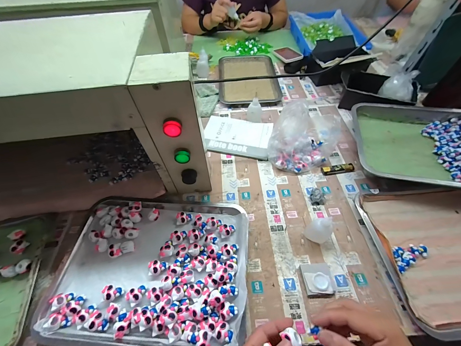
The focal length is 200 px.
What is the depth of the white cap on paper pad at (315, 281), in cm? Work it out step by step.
Opposite edges: (300, 265), (334, 293)
True size ≈ 8.1 cm
Apparent size = √((334 − 300)² + (293 − 265)²) = 44 px
Depth = focal length × true size / apparent size = 200 × 8.1 / 44 = 36.8 cm
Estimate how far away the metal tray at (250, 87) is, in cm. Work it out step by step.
Opposite edges: (218, 85), (279, 85)
True size ≈ 23.5 cm
Apparent size = 279 − 218 = 61 px
Depth = focal length × true size / apparent size = 200 × 23.5 / 61 = 77.0 cm
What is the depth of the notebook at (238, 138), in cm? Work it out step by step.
Opposite edges: (203, 131), (268, 142)
True size ≈ 19.5 cm
Apparent size = √((268 − 203)² + (142 − 131)²) = 66 px
Depth = focal length × true size / apparent size = 200 × 19.5 / 66 = 59.1 cm
